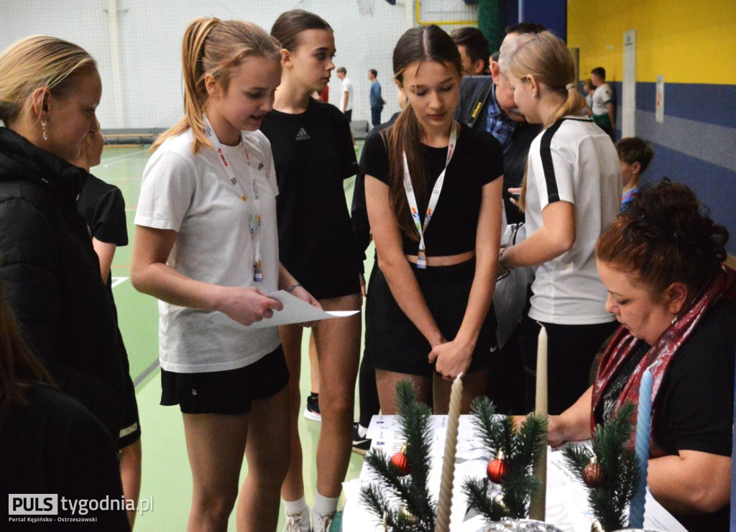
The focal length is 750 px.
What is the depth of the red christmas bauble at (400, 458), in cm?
83.6
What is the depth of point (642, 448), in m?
0.95
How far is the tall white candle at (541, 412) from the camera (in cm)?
98.2
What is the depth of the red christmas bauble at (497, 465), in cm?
87.7
